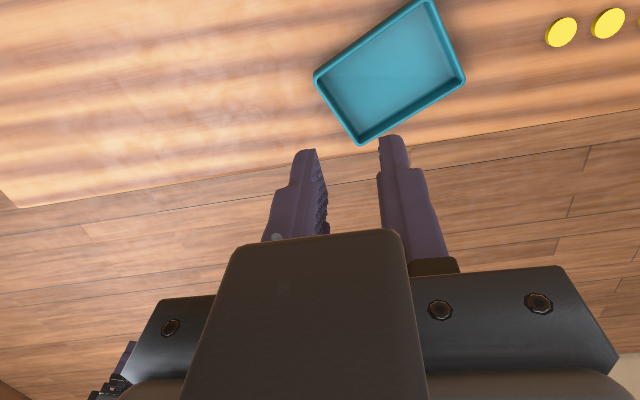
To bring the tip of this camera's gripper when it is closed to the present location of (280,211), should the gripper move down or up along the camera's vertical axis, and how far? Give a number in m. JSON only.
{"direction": "down", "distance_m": 0.020}

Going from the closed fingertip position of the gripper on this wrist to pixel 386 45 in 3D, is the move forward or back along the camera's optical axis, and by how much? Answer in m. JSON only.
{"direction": "forward", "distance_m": 0.221}

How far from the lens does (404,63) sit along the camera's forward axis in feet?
1.280

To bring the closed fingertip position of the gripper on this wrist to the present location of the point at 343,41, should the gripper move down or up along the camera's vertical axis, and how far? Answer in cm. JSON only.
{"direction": "up", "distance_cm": 16.9}

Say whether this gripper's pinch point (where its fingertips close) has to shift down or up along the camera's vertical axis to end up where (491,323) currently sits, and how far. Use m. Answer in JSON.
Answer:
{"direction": "down", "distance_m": 0.039}

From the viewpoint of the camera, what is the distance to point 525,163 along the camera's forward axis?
1.375 meters

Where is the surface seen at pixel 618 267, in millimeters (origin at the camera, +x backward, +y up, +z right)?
(-1763, -366, 1620)

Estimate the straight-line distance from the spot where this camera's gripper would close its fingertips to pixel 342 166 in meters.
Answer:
1.231

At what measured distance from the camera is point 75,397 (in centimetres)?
265.2

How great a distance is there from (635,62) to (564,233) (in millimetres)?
1512

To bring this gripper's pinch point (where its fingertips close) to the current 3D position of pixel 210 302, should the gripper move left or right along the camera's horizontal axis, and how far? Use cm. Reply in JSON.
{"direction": "left", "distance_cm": 4.2}

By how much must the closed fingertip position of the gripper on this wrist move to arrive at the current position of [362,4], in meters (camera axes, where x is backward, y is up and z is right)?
(-0.200, 0.199, 0.032)

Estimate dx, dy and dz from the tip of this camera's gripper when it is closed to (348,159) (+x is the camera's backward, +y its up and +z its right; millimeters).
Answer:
(-1202, 153, 104)

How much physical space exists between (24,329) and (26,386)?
2.867 ft

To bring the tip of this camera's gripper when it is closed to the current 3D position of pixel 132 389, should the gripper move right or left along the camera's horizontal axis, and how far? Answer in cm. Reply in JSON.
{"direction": "left", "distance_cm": 5.4}

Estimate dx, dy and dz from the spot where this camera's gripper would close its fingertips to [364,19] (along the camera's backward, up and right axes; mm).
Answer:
(-209, 187, 35)

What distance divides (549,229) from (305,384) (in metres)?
1.929

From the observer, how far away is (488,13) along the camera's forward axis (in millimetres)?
363

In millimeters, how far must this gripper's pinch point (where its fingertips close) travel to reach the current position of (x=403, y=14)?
264

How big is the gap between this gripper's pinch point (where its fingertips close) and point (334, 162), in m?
1.219
